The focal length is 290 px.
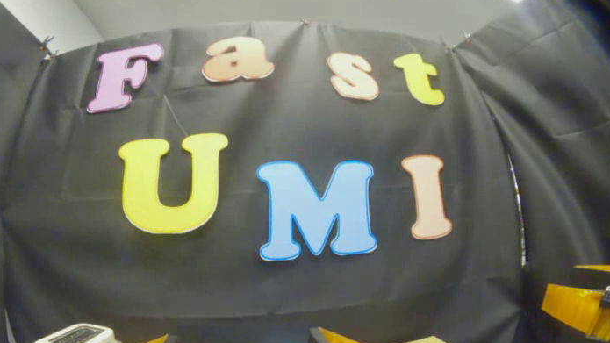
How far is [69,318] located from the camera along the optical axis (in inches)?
21.50

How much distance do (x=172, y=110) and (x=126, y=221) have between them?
460 millimetres

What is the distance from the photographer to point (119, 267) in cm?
66.1

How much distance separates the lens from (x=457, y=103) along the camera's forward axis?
1110mm

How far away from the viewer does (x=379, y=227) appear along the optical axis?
872 mm

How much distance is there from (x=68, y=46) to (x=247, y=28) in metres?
1.221

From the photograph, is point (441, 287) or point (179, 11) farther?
point (179, 11)

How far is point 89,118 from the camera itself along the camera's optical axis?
801mm

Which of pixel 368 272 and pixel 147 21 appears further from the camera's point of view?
pixel 147 21

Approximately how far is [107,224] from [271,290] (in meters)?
0.563

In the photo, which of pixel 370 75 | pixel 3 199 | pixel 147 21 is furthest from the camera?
pixel 147 21

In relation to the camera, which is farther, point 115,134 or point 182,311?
point 115,134

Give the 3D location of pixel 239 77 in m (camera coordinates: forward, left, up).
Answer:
(0.990, 0.226, 0.408)

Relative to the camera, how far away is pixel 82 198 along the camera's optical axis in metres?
0.692

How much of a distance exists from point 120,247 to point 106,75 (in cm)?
82.2

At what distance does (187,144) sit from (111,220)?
14.48 inches

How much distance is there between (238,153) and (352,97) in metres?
0.479

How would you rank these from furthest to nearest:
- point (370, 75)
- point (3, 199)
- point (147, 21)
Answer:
1. point (147, 21)
2. point (370, 75)
3. point (3, 199)

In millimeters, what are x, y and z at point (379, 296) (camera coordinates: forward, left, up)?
(800, -262, -436)

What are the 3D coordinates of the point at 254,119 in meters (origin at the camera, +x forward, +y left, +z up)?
(0.916, 0.162, 0.199)

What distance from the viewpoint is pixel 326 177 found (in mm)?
889

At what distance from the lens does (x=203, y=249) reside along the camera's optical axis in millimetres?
742

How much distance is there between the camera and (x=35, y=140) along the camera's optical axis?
2.273ft
